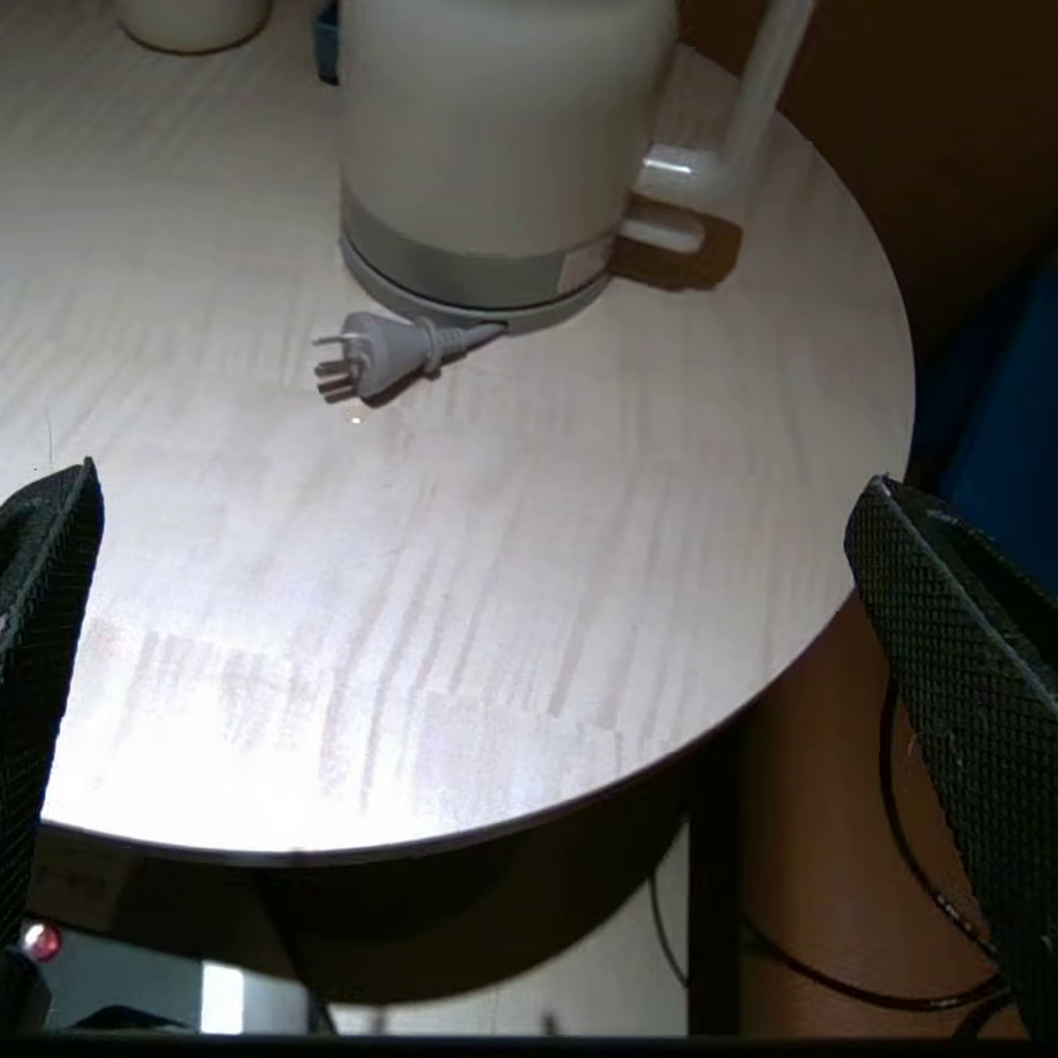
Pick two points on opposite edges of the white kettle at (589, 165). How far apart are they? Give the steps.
Physical span ≈ 16.9 cm
Endpoints: (343, 165), (748, 165)
Span in pixels = 748 - 343 = 405 px
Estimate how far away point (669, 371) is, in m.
0.432
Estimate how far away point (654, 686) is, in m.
0.350
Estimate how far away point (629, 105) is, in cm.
35.8
